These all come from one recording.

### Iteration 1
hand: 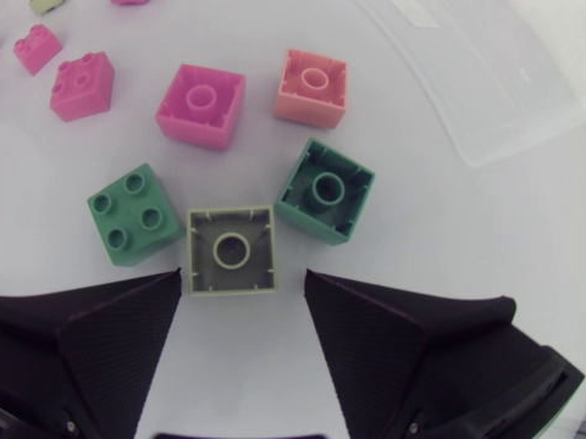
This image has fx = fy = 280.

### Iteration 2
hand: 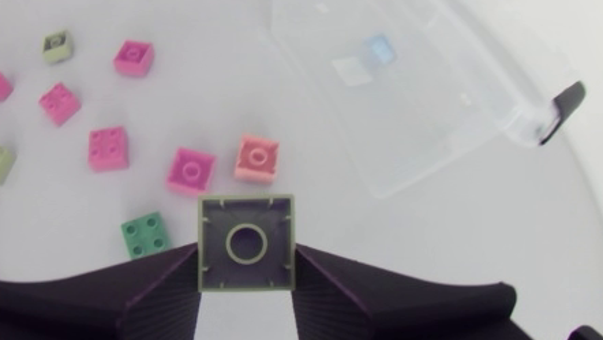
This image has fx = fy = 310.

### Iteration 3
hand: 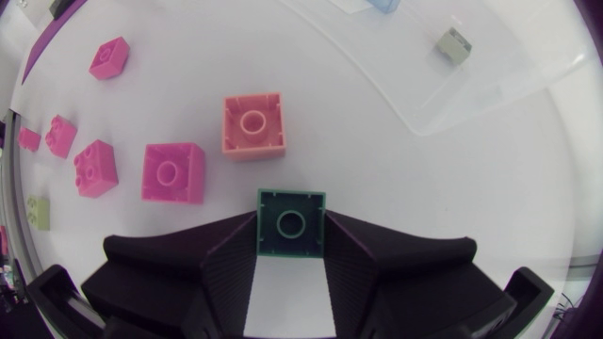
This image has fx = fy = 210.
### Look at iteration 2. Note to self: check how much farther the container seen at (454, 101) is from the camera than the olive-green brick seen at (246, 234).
about 4.3 cm

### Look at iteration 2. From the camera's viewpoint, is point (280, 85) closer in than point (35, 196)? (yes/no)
no

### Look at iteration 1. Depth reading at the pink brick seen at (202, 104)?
about 11.2 cm

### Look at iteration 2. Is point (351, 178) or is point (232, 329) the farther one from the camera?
point (351, 178)

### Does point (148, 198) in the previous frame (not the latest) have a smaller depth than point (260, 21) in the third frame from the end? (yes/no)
no

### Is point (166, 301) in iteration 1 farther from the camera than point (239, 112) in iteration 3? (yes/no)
no

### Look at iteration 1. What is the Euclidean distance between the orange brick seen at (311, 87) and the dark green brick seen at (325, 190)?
about 4.8 cm

